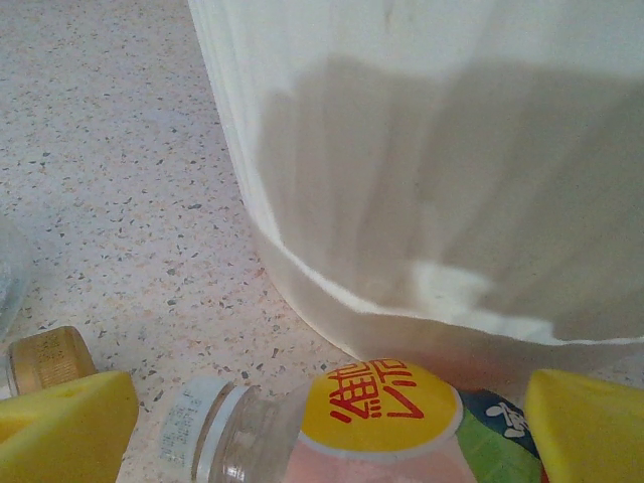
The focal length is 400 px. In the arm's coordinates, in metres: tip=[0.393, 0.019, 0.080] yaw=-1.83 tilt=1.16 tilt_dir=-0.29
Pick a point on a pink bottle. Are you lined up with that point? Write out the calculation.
Pink bottle: at (333, 457)
Where the gripper would land, going straight down: (326, 407)
Error right in the picture: about 0.002 m
Error up in the picture: about -0.013 m
Picture right, in the arm's axes = (cos(yaw), sin(yaw)) = (cos(-1.83), sin(-1.83)) = (-0.256, -0.967)
Picture up, in the arm's axes = (-sin(yaw), cos(yaw)) = (0.967, -0.256)
Move = error right * picture right + error up * picture up = 0.002 * (-0.256, -0.967) + (-0.013) * (0.967, -0.256) = (-0.013, 0.001) m
Target = tip + move = (0.393, 0.019) + (-0.013, 0.001) = (0.380, 0.020) m
Length of the move = sqrt((-0.013)^2 + 0.001^2) = 0.013 m
Lined up (within 0.02 m)? 0.013 < 0.02, so yes
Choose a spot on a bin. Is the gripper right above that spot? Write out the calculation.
Bin: at (423, 152)
Where the gripper would land, going straight down: (326, 407)
Error right in the picture: about 0.015 m
Error up in the picture: about 0.025 m
Picture right, in the arm's axes = (cos(yaw), sin(yaw)) = (cos(-1.83), sin(-1.83)) = (-0.256, -0.967)
Picture up, in the arm's axes = (-sin(yaw), cos(yaw)) = (0.967, -0.256)
Move = error right * picture right + error up * picture up = 0.015 * (-0.256, -0.967) + 0.025 * (0.967, -0.256) = (0.020, -0.021) m
Target = tip + move = (0.393, 0.019) + (0.020, -0.021) = (0.413, -0.002) m
Length of the move = sqrt(0.020^2 + (-0.021)^2) = 0.029 m
Lined up (within 0.02 m)? 0.029 >= 0.02, so no
